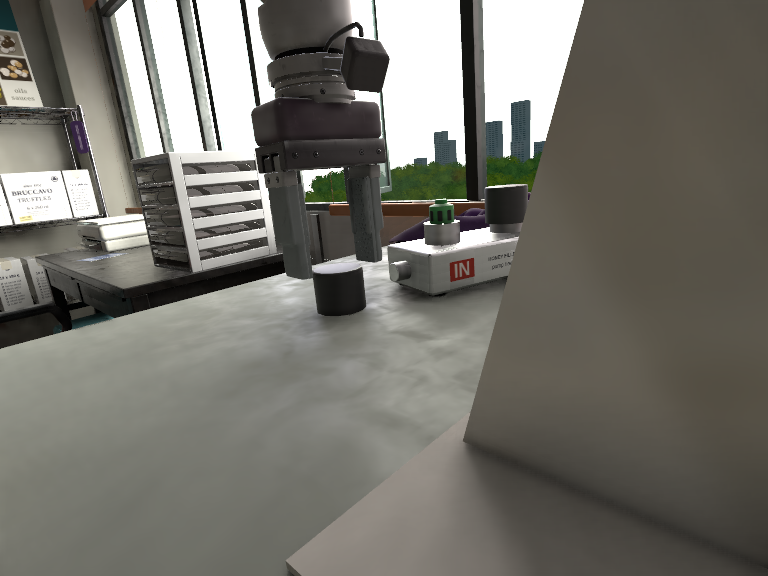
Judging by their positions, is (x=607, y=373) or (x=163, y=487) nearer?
(x=607, y=373)

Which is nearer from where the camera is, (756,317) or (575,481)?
(756,317)

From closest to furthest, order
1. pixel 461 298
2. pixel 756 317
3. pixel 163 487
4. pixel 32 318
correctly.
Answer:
pixel 756 317 → pixel 163 487 → pixel 461 298 → pixel 32 318

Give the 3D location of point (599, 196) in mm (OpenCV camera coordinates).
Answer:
(61, -26, 125)

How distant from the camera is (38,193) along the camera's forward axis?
2.141m

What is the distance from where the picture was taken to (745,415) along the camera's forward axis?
114mm

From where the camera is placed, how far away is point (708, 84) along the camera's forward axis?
0.103 meters

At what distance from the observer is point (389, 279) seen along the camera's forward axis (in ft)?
1.576

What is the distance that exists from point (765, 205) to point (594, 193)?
0.124 ft

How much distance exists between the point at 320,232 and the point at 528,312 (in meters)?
1.395

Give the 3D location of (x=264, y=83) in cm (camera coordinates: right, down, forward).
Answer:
(-43.0, -73.6, 157.7)

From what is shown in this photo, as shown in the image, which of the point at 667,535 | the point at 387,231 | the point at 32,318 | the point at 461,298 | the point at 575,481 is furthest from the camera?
the point at 32,318

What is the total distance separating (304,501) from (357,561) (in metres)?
0.038

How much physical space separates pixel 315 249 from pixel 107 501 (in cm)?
138.3

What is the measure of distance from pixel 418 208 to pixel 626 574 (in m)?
0.971

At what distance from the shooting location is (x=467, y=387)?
0.235m

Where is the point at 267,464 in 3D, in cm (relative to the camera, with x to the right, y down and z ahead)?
(-4.9, 7.5, 18.6)

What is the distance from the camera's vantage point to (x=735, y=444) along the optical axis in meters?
0.117

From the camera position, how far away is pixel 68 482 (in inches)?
7.31

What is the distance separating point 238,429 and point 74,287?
179.4 cm

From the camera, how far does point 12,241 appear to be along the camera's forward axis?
7.937ft

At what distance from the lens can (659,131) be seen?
4.38 inches

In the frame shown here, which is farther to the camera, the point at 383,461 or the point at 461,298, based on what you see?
the point at 461,298
